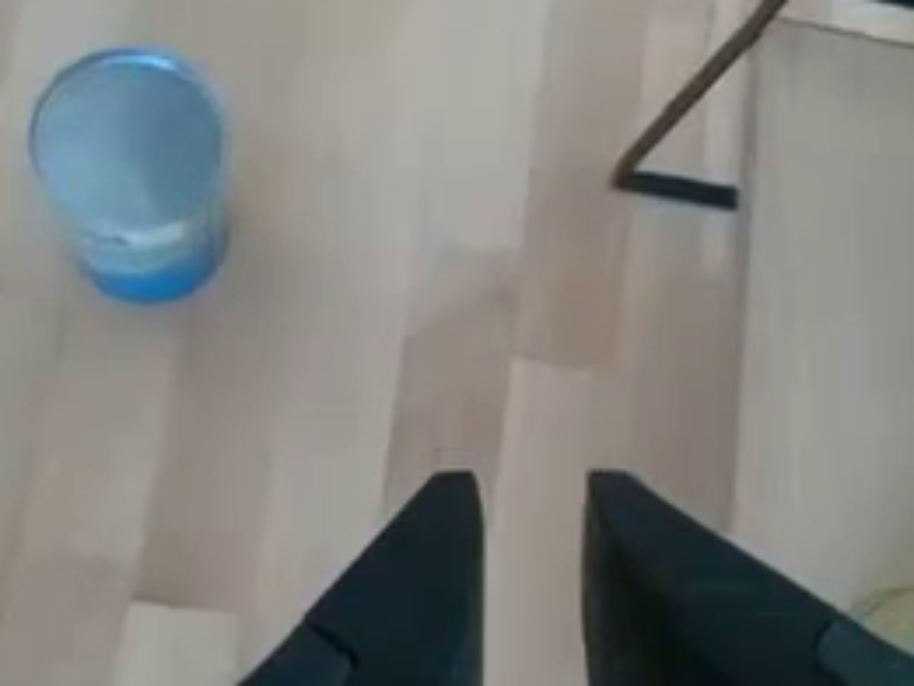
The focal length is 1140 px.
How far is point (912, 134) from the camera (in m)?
0.382
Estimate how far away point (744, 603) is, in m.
0.077
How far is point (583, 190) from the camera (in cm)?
52.1
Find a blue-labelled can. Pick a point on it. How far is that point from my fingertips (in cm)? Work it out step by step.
Where the fingertips would meet: at (525, 542), depth ≈ 10.9 cm
Blue-labelled can: at (124, 124), depth ≈ 39.4 cm
Ahead = object depth - fingertip depth = 39.4 - 10.9 = 28.5 cm
Right of the fingertips ≈ -11.1 cm
Down from the fingertips ≈ -9.6 cm
Total distance = √(ahead² + right² + down²) = √(28.5² + (-11.1)² + (-9.6)²) = 32.1 cm
